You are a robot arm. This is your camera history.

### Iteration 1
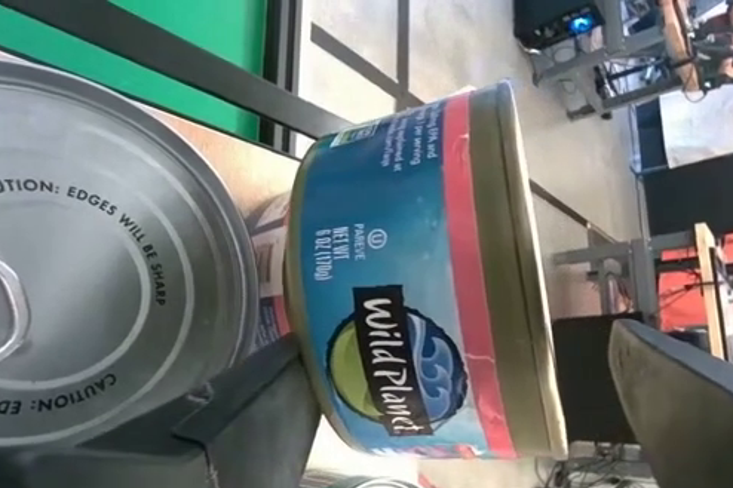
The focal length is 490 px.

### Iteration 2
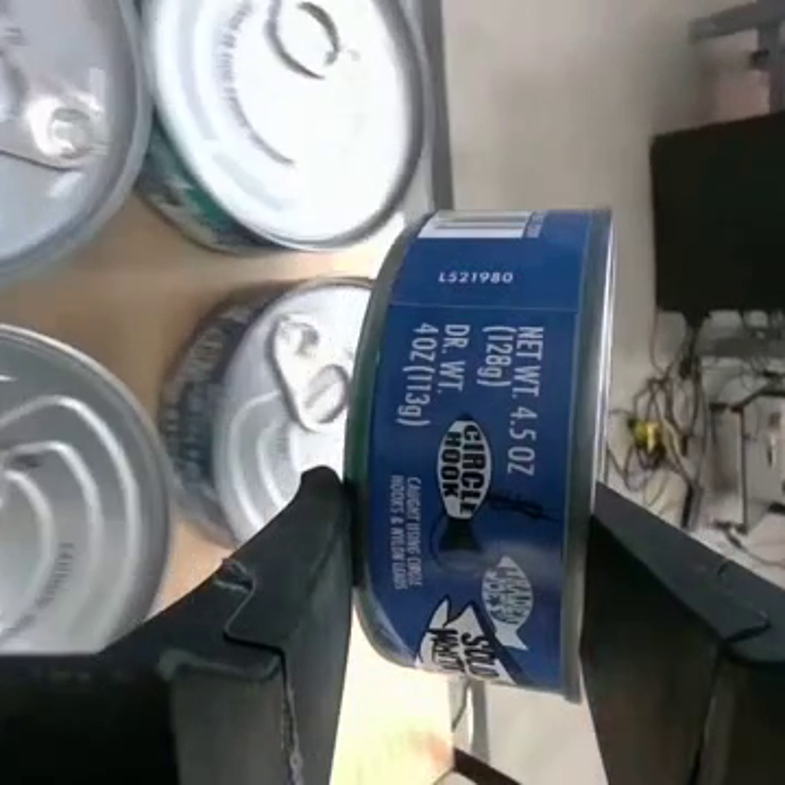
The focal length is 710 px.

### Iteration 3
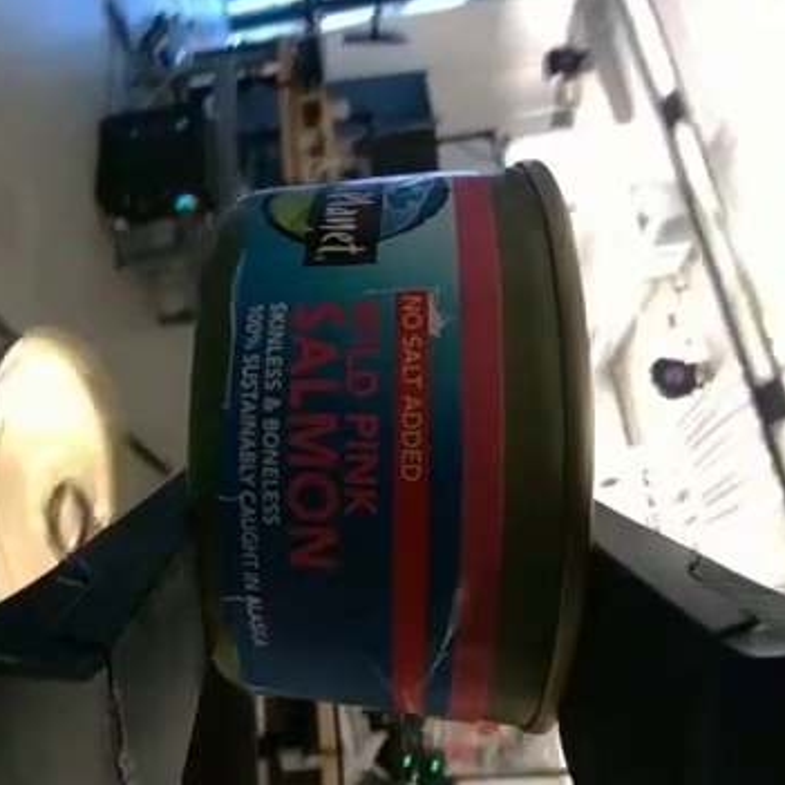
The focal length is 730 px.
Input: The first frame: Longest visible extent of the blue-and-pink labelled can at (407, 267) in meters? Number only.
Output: 0.069
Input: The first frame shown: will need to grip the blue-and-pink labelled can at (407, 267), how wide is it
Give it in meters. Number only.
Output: 0.047
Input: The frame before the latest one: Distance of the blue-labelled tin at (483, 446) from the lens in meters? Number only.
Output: 0.093
